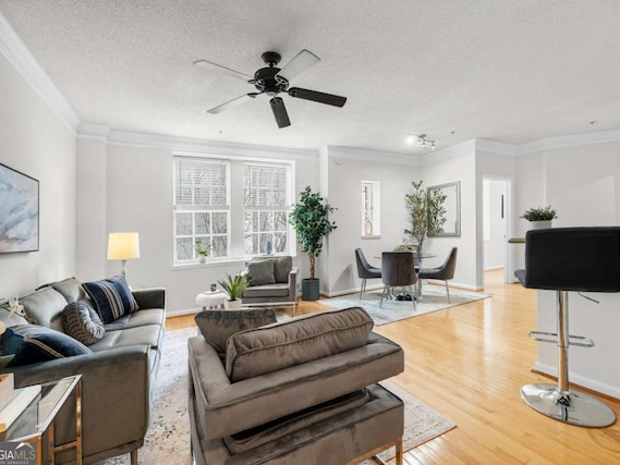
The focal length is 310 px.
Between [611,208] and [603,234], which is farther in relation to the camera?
[611,208]

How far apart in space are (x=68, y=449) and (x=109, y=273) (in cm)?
348

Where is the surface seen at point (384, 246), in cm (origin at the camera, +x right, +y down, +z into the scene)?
(153, 29, 628)

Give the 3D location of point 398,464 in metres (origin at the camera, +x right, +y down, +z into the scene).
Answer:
(0.42, 1.11, 1.45)

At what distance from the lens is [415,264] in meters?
5.23

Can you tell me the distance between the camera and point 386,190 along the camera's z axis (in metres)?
6.29

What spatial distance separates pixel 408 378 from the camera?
8.32ft

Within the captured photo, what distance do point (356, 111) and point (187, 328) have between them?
11.7ft

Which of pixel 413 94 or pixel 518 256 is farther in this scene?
pixel 518 256

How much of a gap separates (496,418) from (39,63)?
176 inches

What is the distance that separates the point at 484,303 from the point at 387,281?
165 cm

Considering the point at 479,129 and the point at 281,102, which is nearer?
the point at 281,102

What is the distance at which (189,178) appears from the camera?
5.01 metres

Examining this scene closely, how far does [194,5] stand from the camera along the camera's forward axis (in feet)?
6.65

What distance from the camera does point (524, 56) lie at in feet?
8.69

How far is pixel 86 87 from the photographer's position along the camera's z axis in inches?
122

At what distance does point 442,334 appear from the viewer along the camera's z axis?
3499 millimetres

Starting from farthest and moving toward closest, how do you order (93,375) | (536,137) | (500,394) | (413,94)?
(536,137) > (413,94) > (500,394) > (93,375)

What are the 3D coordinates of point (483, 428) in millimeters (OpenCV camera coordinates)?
(1077, 1219, 1876)

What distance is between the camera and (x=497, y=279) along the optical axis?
22.3 ft

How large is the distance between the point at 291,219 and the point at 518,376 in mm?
3884

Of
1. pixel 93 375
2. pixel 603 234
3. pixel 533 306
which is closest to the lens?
pixel 93 375

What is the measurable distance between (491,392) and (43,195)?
4.30 meters
